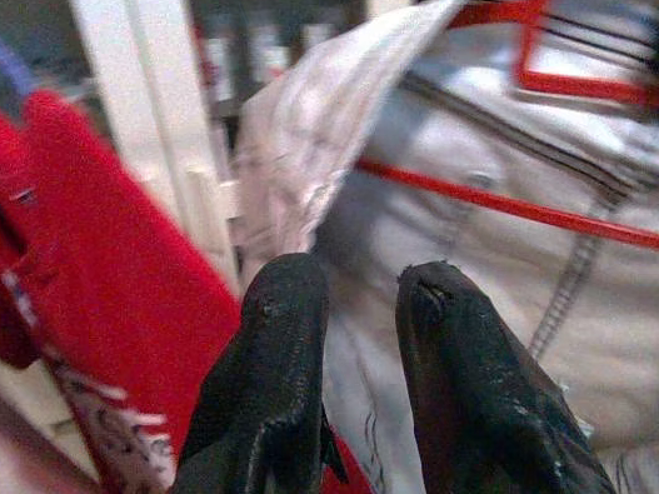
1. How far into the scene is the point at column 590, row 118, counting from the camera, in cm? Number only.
22.2
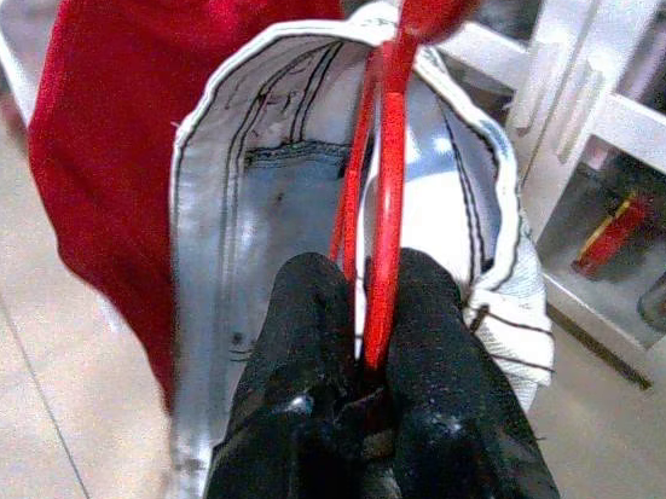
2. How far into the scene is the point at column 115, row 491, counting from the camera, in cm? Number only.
79.3
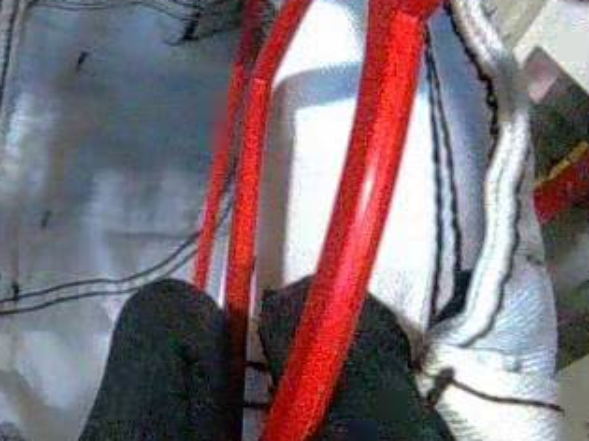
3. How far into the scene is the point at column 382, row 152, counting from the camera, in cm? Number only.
6.8
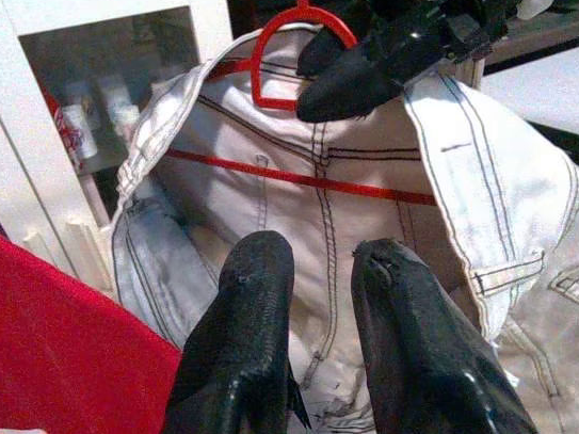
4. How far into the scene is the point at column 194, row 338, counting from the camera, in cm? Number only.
6.8
